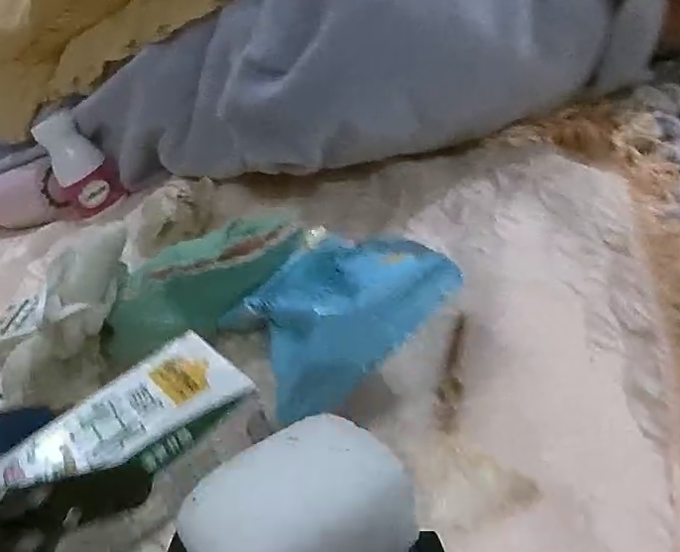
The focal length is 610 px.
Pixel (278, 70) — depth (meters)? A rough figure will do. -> Approximately 0.33 m.
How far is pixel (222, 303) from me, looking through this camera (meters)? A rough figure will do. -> It's roughly 0.30 m from the lens.
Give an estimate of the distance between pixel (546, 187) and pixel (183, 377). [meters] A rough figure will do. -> About 0.19 m.
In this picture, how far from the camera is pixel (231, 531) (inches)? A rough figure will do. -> 4 in, roughly.
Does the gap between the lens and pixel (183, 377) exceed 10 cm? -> yes
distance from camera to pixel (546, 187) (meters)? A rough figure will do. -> Pixel (546, 187) sits about 0.29 m away.
